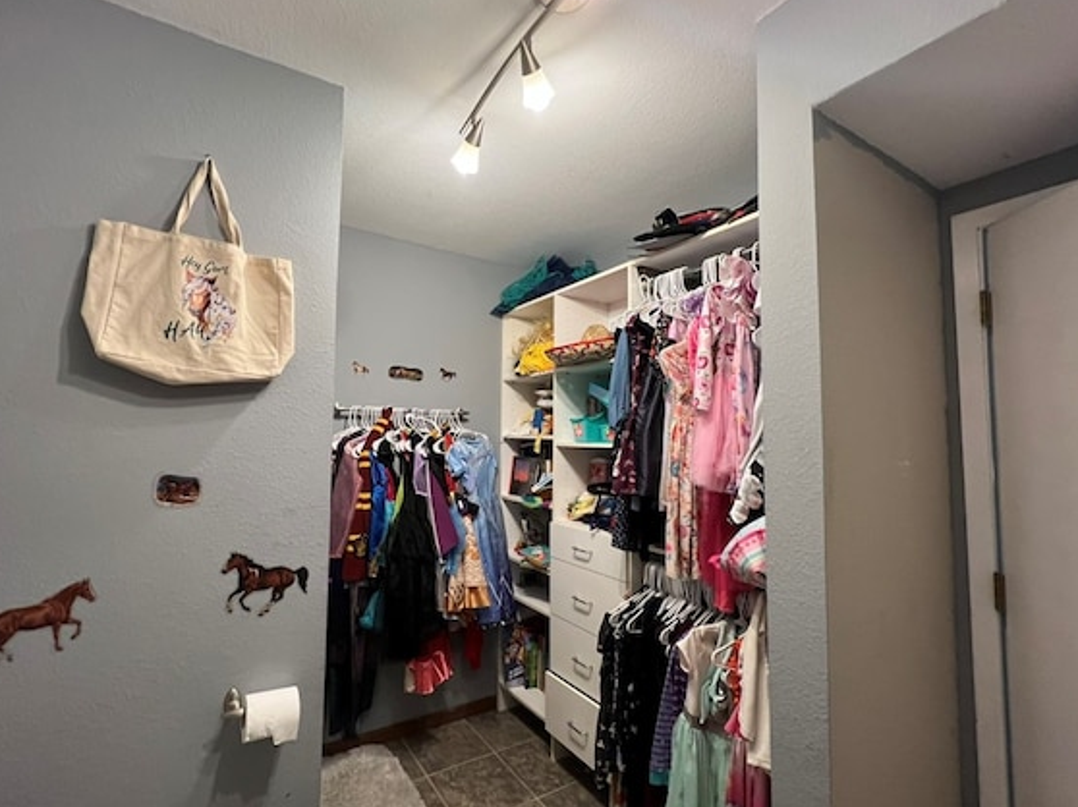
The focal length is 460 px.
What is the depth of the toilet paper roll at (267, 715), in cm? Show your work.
Endpoints: (276, 688), (275, 746)
Real size ~ 12.6 cm
Size in pixels = sqrt((276 - 275)**2 + (746 - 688)**2) = 58 px
Depth = focal length * real size / size in pixels = 460 * 12.6 / 58 = 99.9 cm
